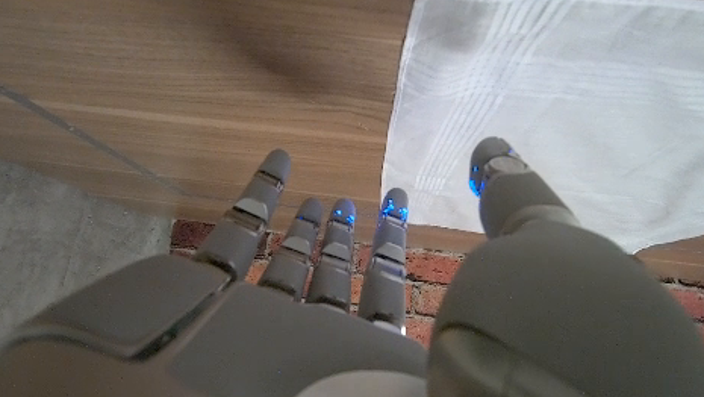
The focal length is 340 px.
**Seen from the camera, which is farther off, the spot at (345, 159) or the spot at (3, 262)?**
spot at (3, 262)

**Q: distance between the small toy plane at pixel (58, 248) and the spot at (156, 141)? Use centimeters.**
Not in this picture

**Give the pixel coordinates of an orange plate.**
Can't see any orange plate

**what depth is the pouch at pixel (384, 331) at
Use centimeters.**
Pouch not visible

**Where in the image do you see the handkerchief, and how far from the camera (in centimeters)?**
(627, 108), 19.6 centimeters

